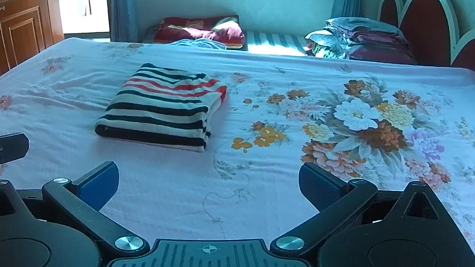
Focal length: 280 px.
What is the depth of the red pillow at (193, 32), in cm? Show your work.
True size ≈ 59.3 cm
Edge pixels: (156, 32), (242, 32)
Size in pixels = 242 − 156 = 86 px
Depth = focal length × true size ÷ size in pixels = 280 × 59.3 ÷ 86 = 193.1 cm
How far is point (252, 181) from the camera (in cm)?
42.1
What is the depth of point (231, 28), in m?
1.87
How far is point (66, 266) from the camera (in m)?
0.04
